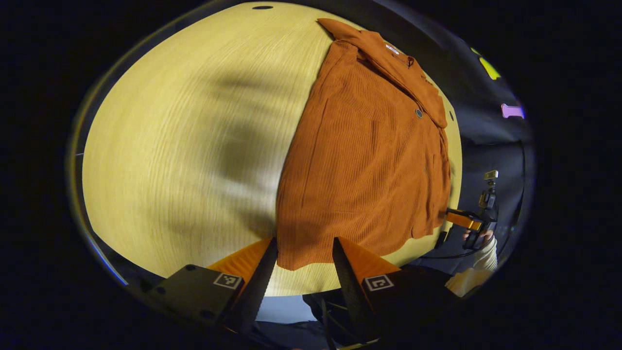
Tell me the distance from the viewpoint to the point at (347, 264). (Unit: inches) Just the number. 3.5
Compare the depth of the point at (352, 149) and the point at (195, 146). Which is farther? point at (352, 149)
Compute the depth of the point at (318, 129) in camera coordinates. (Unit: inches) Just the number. 5.5
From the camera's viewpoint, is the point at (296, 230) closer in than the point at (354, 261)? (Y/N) N
